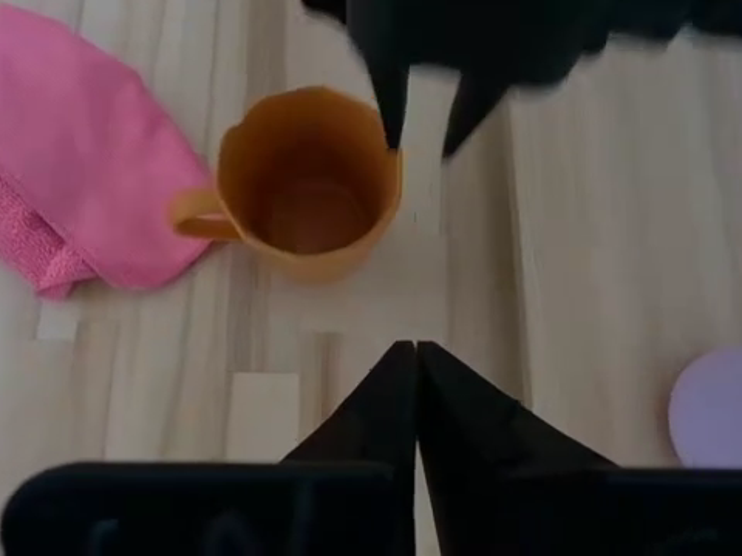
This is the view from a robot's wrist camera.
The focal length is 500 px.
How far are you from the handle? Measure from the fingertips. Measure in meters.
0.188 meters.
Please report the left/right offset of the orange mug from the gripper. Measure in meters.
Left: 0.059 meters.
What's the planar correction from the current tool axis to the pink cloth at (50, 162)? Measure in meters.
Left: 0.205 meters; up: 0.022 meters.
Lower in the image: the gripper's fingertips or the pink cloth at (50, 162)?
The gripper's fingertips.
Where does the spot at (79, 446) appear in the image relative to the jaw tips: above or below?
Below.
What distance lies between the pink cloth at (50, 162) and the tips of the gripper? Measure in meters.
0.291 meters.
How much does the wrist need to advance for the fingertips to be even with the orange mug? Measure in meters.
0.240 meters.
